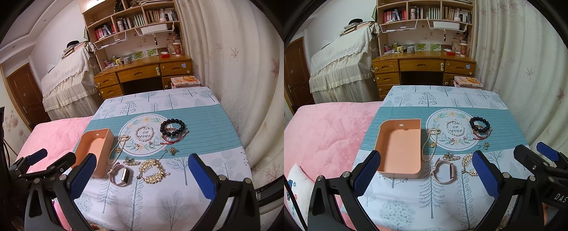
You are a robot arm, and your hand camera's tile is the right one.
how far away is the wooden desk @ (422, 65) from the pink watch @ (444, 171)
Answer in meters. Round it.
1.08

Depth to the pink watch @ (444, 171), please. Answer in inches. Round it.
11

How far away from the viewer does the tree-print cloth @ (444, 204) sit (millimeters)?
205

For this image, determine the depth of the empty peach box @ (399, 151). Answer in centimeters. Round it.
32

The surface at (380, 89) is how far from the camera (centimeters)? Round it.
130

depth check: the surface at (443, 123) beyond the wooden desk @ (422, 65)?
no

